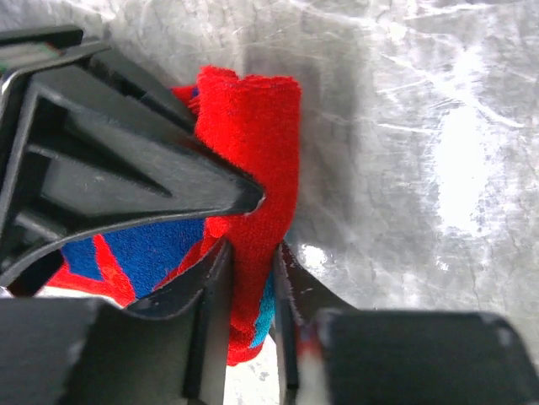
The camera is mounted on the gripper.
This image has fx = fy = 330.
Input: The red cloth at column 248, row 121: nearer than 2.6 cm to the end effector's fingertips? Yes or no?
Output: no
